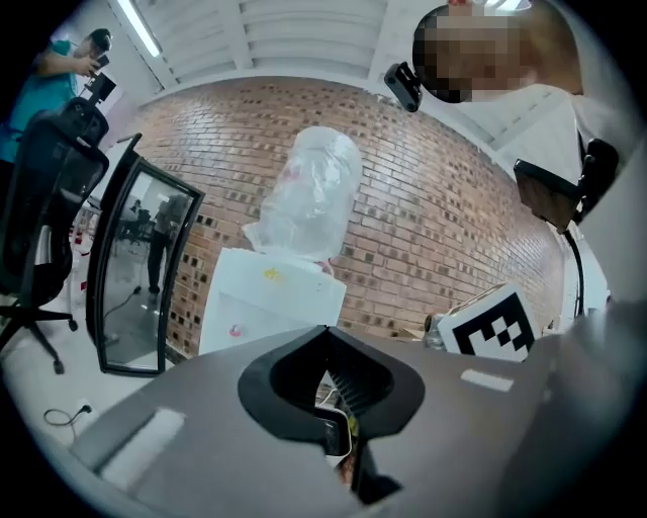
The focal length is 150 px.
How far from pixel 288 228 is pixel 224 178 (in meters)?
0.71

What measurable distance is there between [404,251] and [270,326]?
0.72m

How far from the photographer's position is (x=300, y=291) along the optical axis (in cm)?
29.7

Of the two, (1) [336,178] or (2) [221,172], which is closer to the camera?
(1) [336,178]

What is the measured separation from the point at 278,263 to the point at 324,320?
0.484ft

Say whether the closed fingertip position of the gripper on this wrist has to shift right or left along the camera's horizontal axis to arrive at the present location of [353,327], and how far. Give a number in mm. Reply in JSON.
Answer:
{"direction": "right", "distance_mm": 127}

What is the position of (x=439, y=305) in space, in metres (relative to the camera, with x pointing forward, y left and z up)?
(0.727, -0.648, -0.276)

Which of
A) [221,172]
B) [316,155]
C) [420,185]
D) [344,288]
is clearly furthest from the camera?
[420,185]

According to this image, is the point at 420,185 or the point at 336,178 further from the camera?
the point at 420,185

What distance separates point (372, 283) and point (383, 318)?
18.6 centimetres

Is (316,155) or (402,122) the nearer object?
(316,155)

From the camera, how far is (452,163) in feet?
2.77

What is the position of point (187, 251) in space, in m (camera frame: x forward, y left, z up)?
(0.676, 0.763, 0.028)

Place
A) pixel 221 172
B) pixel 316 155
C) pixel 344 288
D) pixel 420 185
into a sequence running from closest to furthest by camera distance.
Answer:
pixel 344 288 < pixel 316 155 < pixel 221 172 < pixel 420 185

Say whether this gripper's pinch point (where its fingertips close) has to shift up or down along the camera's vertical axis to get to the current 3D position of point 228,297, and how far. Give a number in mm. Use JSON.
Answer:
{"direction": "down", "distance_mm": 35}

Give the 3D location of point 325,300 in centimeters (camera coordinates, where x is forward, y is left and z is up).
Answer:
(29.9, 0.0, -8.9)

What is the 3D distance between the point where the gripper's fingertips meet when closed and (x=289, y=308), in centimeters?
20.4

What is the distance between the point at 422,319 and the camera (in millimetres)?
713

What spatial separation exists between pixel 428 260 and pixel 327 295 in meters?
0.72

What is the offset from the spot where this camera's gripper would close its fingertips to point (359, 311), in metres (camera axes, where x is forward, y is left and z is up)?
(0.591, -0.157, -0.210)

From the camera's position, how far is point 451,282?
2.444 feet

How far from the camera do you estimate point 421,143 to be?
0.84 meters

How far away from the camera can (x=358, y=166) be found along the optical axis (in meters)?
0.45

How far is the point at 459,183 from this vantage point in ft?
2.71

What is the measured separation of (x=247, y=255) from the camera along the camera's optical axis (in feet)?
0.98

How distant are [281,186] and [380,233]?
55.2 cm

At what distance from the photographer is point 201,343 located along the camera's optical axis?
0.27 metres
